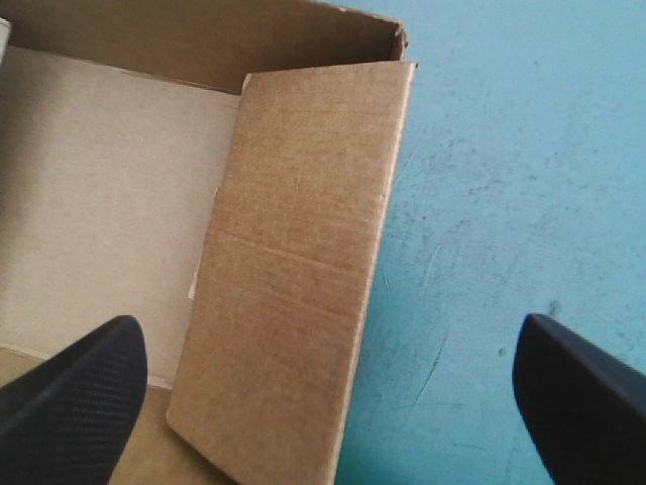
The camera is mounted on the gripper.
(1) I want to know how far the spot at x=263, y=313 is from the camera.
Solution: 21.6 centimetres
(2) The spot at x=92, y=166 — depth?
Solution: 30.1 centimetres
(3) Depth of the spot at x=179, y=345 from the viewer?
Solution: 28.9 centimetres
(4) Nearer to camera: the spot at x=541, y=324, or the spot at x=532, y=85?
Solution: The spot at x=541, y=324
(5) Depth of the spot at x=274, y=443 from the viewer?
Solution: 19.7 centimetres
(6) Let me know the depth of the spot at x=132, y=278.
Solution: 29.3 centimetres
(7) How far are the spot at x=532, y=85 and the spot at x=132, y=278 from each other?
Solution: 26.4 centimetres
